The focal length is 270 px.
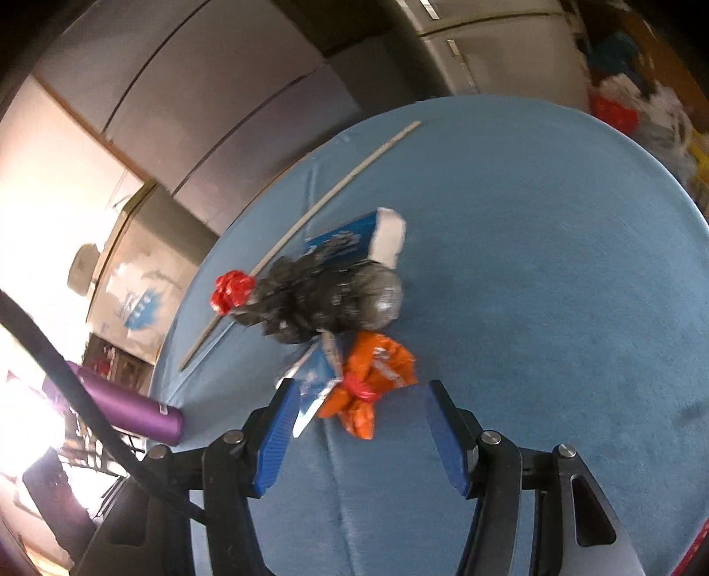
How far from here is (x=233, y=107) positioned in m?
0.461

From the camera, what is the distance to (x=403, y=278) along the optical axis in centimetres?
22.3

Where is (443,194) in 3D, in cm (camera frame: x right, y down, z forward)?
(8.5, -11.8, 24.7)

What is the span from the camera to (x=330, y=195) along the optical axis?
0.360m

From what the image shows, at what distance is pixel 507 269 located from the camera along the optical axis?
0.576 ft

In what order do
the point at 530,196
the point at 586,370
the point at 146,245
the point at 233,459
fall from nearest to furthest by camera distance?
the point at 233,459, the point at 586,370, the point at 530,196, the point at 146,245

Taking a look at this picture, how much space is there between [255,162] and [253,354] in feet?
1.842

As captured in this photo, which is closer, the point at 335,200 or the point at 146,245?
the point at 335,200

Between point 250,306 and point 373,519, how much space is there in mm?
176

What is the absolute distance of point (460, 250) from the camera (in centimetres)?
20.7

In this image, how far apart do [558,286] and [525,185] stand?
0.114 m

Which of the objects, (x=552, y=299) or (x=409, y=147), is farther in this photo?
(x=409, y=147)

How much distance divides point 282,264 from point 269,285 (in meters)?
0.019

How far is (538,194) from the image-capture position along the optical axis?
0.187 m

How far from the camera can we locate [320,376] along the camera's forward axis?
16.5cm

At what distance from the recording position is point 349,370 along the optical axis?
17.3 centimetres

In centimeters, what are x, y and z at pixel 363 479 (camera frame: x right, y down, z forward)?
(0.3, 11.2, 15.8)

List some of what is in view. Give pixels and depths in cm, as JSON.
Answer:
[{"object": "table", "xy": [553, 275], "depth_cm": 15.3}]
